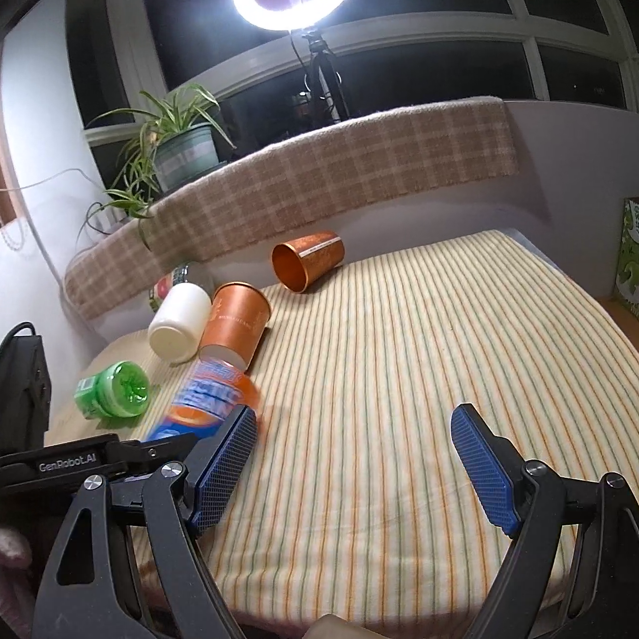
To get the striped cloth at pixel (355,515) over to the white cup at pixel (175,331), would it have to go right or left in the image?
left

With the green bottle as reference, answer right or left: where is the striped cloth at pixel (355,515) in the image?
right

Is the striped cloth at pixel (355,515) located up or down from the white cup at pixel (175,331), as seen in the picture?
down

With the copper cup at pixel (306,267) as reference, answer right or left: where is the green bottle in the image?
left

At a 3 centimeters opening, is the copper cup at pixel (306,267) narrow enough for the gripper fingers?
no

relative to the camera, is the striped cloth at pixel (355,515) farther or closer than the white cup at pixel (175,331)?
closer

